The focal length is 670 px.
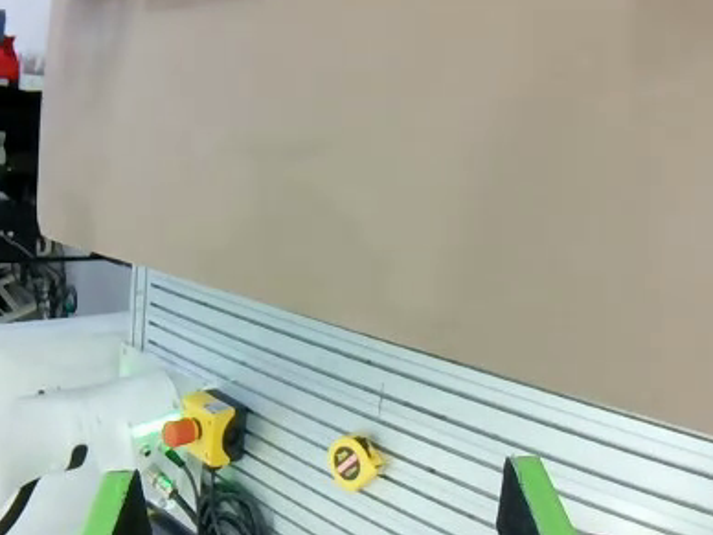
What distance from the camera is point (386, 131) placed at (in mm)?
514

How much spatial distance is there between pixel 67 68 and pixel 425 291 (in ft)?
2.208

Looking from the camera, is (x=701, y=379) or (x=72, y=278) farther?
(x=72, y=278)

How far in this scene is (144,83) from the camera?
0.736 m

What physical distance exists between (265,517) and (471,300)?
53.0 cm

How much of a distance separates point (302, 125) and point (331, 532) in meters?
0.490

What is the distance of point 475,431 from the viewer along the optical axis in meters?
0.636

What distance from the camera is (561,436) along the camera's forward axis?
57.3 cm

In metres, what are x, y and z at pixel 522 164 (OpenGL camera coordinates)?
(0.113, 0.070, -0.441)

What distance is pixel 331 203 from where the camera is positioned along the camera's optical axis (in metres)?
0.555

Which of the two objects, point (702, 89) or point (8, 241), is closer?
point (702, 89)

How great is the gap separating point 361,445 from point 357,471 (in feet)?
0.102

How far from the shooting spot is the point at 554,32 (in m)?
0.417

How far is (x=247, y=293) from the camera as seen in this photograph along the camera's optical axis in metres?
0.633

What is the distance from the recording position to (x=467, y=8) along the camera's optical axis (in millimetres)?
459

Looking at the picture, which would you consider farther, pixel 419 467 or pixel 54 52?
pixel 54 52

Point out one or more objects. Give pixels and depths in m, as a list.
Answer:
- brown tabletop (460,146): 0.471 m

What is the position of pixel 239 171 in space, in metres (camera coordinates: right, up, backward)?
(-0.112, 0.092, -0.631)
